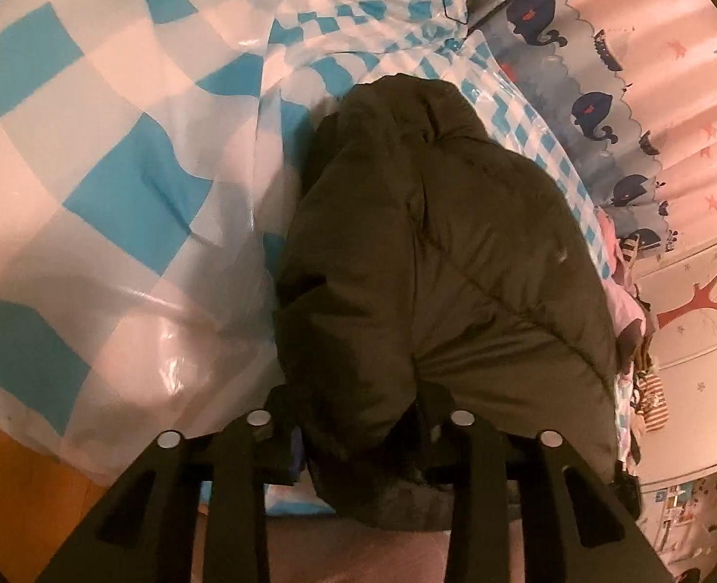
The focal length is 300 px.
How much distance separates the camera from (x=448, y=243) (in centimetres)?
15.3

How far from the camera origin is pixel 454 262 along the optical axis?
0.504 feet

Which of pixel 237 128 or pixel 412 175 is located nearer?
pixel 237 128

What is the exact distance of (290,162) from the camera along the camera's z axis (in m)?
0.16

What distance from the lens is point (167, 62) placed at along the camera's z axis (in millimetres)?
109

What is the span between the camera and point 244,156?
0.13 m

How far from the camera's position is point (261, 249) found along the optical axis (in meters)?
0.14

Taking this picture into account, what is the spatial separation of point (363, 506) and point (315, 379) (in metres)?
0.05

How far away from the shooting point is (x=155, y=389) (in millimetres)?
98

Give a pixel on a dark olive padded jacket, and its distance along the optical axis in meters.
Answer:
[436,258], 0.149 meters

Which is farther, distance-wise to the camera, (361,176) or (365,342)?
(361,176)

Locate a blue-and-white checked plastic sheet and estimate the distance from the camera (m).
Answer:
[111, 170], 0.090 m

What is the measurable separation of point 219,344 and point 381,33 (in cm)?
48.6

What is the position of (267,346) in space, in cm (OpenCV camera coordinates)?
(-4.0, 2.5, 13.1)

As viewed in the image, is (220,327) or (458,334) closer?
(220,327)

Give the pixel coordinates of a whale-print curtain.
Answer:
(604, 105)

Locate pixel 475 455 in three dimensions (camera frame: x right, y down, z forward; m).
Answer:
(0.028, 0.039, 0.061)

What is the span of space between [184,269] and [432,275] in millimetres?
113

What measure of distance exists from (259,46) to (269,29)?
0.03 m

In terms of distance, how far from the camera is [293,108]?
0.17 meters
